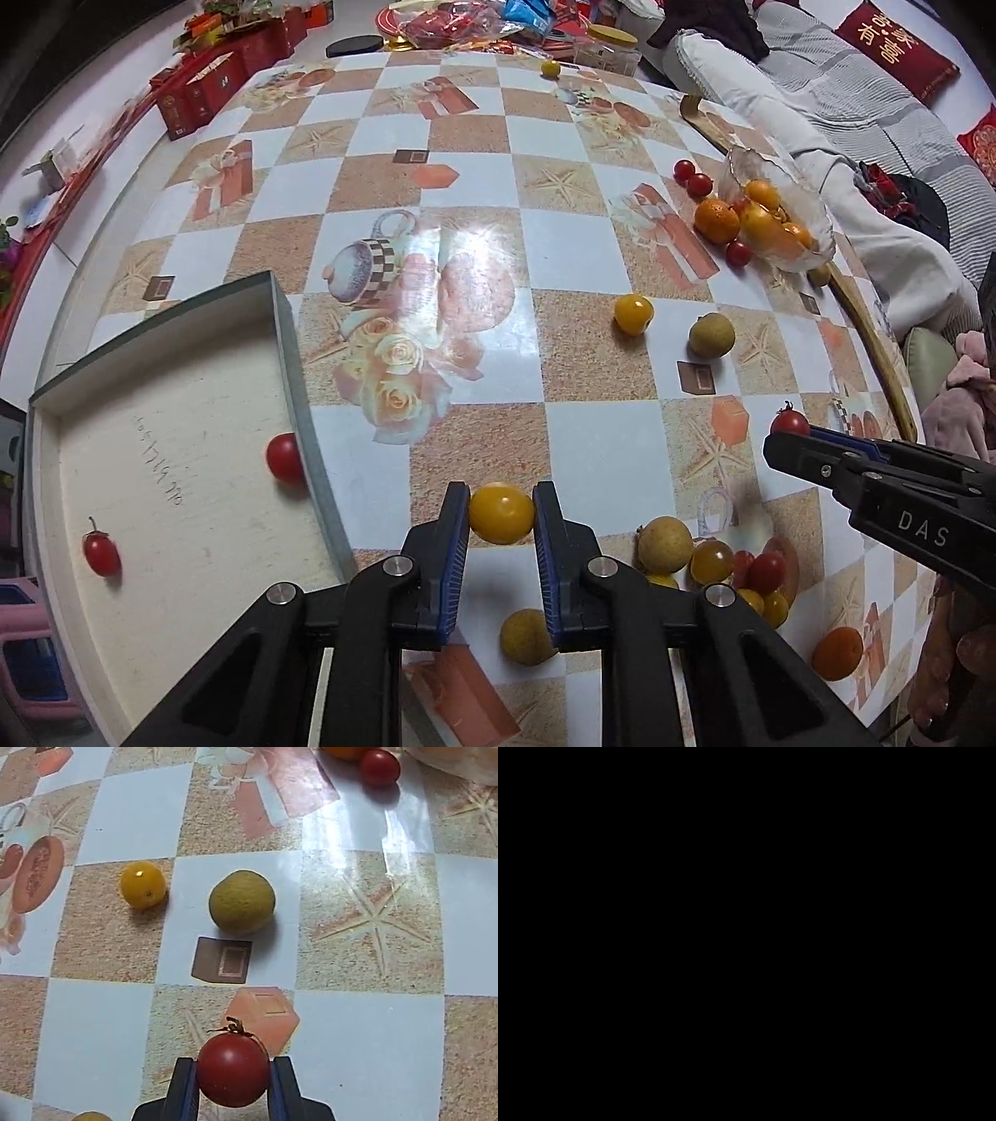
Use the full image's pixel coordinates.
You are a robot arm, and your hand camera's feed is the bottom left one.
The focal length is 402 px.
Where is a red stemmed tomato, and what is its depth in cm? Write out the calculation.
Position in the image: (232, 1070)
Endpoints: (209, 1099), (258, 1039)
Apparent span = sqrt((258 - 209)^2 + (1099 - 1039)^2) = 77 px
True span: about 2.3 cm
Distance = focal length * true span / apparent span = 402 * 2.3 / 77 = 12.0 cm
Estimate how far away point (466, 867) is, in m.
0.156
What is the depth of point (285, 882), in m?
0.177
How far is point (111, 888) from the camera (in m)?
0.202
